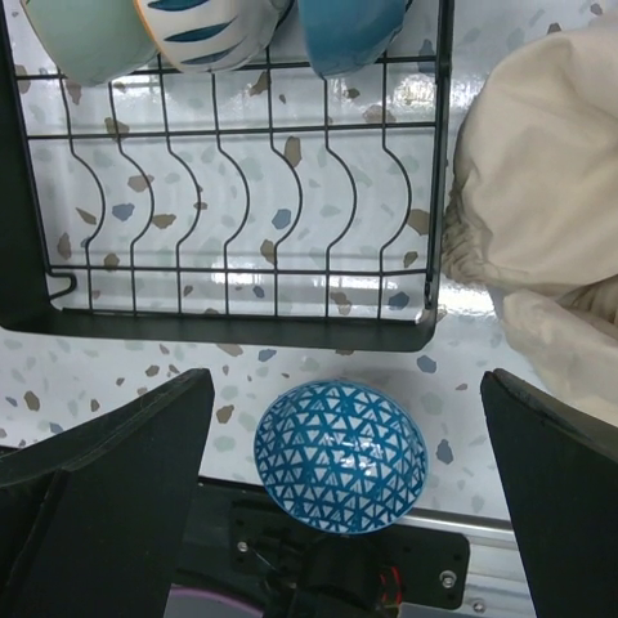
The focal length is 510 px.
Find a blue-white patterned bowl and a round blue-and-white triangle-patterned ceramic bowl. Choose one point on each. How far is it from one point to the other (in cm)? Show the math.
Blue-white patterned bowl: at (201, 35), depth ~ 23.8 cm
Round blue-and-white triangle-patterned ceramic bowl: at (341, 456), depth ~ 38.8 cm
Offset in the image plane ~ 24.9 cm
Depth offset = 38.8 - 23.8 = 15.0 cm
Straight-line distance = sqrt(offset in the image plane**2 + depth offset**2) = sqrt(24.9**2 + 15.0**2) = 29.1 cm
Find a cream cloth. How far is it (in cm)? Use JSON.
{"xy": [604, 153], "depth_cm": 25.3}
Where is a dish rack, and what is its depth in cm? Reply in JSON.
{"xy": [258, 202], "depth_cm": 35.4}
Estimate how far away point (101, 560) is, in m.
0.085
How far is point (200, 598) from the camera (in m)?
0.452
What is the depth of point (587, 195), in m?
0.262
